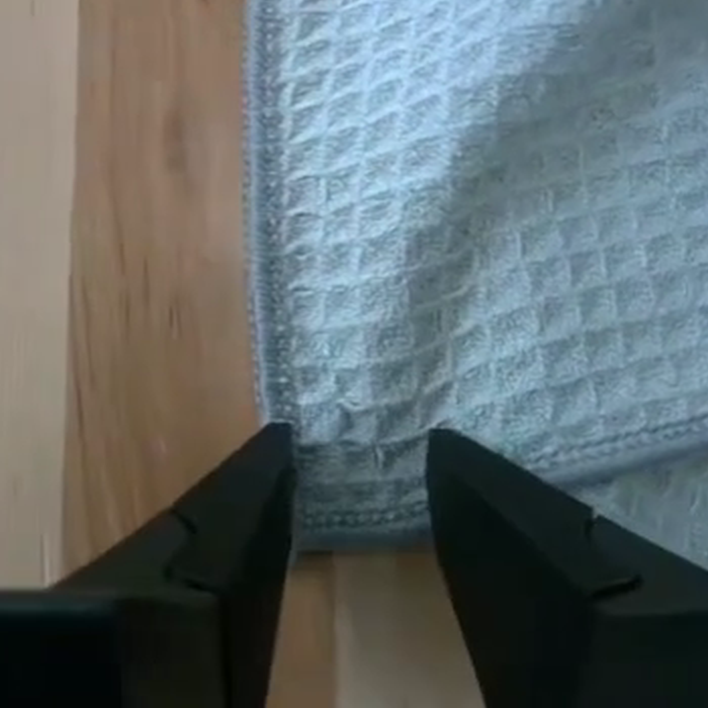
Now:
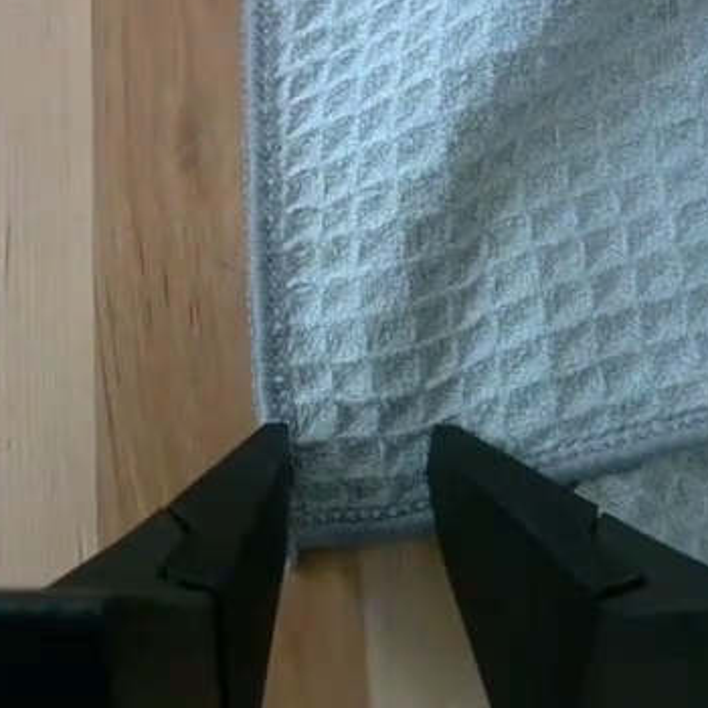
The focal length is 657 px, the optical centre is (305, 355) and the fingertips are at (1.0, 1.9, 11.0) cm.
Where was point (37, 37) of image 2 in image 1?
[20, 25]
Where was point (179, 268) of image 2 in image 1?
[160, 265]
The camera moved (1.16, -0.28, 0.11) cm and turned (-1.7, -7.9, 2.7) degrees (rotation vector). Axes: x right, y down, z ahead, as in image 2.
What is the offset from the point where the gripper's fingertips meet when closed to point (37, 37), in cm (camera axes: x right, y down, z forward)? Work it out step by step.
Same point in image 1: (20, 25)
Lens distortion: small
Without the rotation = (20, 25) rotated by (1.7, 7.9, -2.7) degrees = (104, 29)
Parallax in x = 104 - 37 = 67 px
Pixels from centre = 104 - 305 = -201 px
Depth = (focal length · move right - pixels from centre · move ahead) / parallax = (657 · 1.16 - (-201) · 0.11) / 67 = (762.12 - (-22.11)) / 67 = 784.23 / 67 = 11.7 cm
Right of the camera = (x - centre x) · depth / focal length = (37 - 305) · 11.7 / 657 = -4.8 cm
Down from the camera = (y - centre y) · depth / focal length = (37 - 355) · 11.7 / 657 = -5.7 cm
From the fingertips = (right, down, depth) - fingertips = (-4.8, -5.7, 11.7) - (1.0, 1.9, 11.0) = (-5.8, -7.6, 0.7) cm
If I closed now, would that point be between the fingertips? no
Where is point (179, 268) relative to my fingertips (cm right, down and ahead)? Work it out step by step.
Same point in image 1: (160, 265)
Lens distortion: small
Without the rotation = (160, 265) rotated by (1.7, 7.9, -2.7) degrees = (248, 252)
Parallax in x = 248 - 179 = 69 px
Pixels from centre = 248 - 305 = -57 px
Depth = (focal length · move right - pixels from centre · move ahead) / parallax = (657 · 1.16 - (-57) · 0.11) / 69 = (762.12 - (-6.27)) / 69 = 768.39 / 69 = 11.1 cm
Right of the camera = (x - centre x) · depth / focal length = (179 - 305) · 11.1 / 657 = -2.1 cm
Down from the camera = (y - centre y) · depth / focal length = (268 - 355) · 11.1 / 657 = -1.5 cm
From the fingertips = (right, down, depth) - fingertips = (-2.1, -1.5, 11.1) - (1.0, 1.9, 11.0) = (-3.1, -3.4, 0.1) cm
If I closed now, would that point be between the fingertips? no
